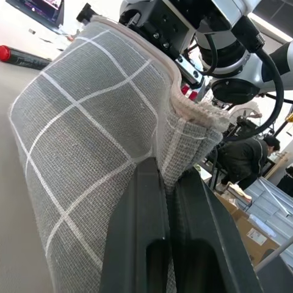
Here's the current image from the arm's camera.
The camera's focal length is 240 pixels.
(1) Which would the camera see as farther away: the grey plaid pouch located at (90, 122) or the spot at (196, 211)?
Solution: the grey plaid pouch located at (90, 122)
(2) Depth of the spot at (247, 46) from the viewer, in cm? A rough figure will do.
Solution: ~17 cm
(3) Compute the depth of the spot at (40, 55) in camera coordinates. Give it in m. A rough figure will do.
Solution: ~0.43 m
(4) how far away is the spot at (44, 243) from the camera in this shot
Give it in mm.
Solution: ~93 mm
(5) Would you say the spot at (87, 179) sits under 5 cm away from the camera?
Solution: no
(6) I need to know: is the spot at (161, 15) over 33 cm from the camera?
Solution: no
